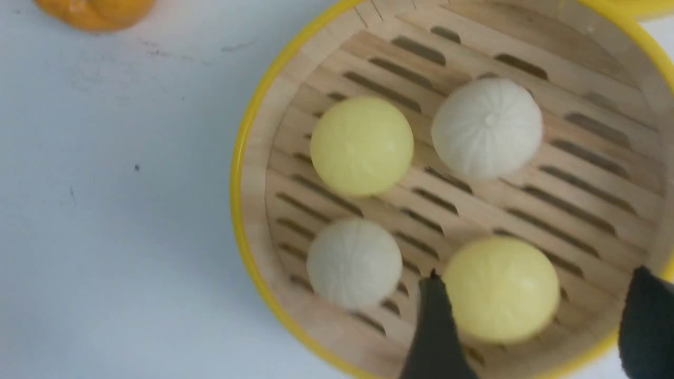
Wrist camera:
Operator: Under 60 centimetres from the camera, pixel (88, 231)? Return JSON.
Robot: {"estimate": true}
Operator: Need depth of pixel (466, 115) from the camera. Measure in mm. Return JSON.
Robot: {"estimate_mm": 222}
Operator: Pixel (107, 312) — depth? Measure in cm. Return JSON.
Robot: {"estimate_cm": 36.9}
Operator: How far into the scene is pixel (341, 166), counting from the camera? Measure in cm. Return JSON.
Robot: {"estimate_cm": 23.7}
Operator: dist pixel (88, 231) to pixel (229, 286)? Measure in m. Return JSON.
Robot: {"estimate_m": 0.127}
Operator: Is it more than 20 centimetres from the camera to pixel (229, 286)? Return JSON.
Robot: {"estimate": true}
